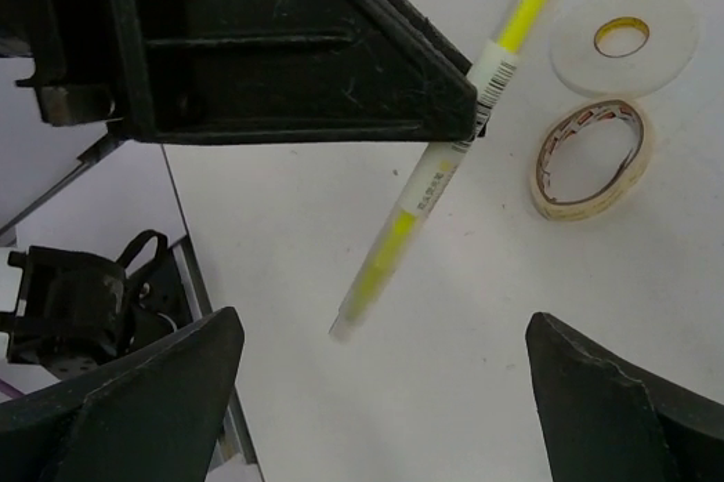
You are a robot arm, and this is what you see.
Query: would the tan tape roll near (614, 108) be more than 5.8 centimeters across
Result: yep
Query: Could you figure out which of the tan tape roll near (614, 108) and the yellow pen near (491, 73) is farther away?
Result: the tan tape roll
